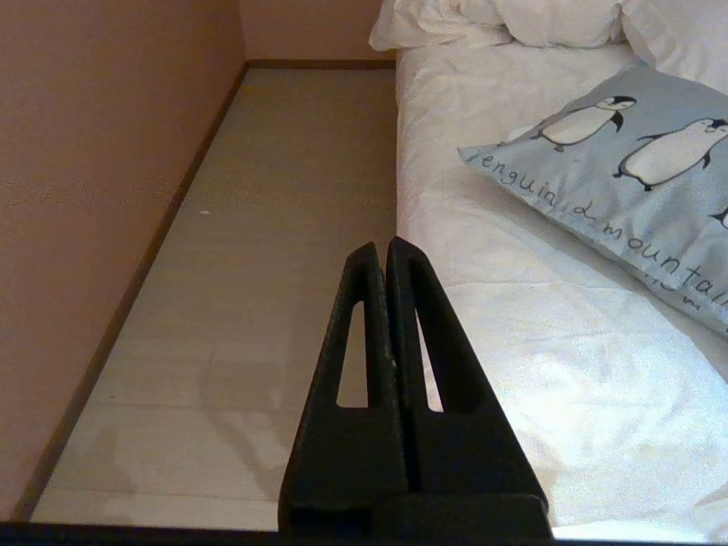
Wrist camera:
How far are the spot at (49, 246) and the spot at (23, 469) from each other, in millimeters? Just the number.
446
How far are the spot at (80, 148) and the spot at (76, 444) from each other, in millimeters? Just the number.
662
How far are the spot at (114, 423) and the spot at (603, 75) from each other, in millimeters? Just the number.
1310
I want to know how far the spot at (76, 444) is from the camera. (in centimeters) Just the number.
105.5
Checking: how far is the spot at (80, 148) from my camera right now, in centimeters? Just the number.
107.6
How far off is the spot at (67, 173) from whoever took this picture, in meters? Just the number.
1.035
